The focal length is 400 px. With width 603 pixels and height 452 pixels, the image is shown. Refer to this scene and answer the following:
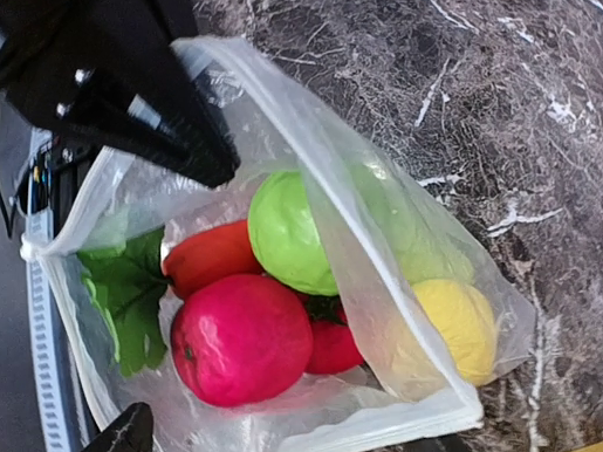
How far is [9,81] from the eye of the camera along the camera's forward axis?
0.312ft

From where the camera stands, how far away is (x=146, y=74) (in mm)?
100

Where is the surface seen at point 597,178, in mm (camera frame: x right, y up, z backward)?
(257, 40, -281)

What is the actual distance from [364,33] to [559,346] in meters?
0.338

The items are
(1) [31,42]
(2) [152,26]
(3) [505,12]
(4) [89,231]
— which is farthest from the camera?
(3) [505,12]

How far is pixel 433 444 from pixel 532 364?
0.242 m

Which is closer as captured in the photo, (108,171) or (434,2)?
(108,171)

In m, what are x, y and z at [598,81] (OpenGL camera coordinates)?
(0.293, 0.139, -0.302)

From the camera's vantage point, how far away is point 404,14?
372 millimetres

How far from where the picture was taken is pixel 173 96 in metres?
0.110

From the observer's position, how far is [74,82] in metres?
0.104

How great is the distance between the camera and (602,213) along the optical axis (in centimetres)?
27.3

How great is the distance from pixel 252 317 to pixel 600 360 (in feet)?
0.891

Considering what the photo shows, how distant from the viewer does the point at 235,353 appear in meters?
0.179

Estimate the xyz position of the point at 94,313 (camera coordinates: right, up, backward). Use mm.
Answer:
(-95, -41, -165)

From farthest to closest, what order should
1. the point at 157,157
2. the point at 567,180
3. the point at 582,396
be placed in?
the point at 567,180 > the point at 582,396 > the point at 157,157

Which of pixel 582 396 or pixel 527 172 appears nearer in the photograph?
pixel 582 396

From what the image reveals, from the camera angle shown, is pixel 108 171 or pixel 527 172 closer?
pixel 108 171

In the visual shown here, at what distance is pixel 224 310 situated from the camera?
0.612 ft

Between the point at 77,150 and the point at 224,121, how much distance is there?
372mm

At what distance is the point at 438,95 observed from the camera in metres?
0.337

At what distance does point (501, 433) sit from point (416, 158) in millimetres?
231

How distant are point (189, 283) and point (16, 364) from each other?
33.2 cm
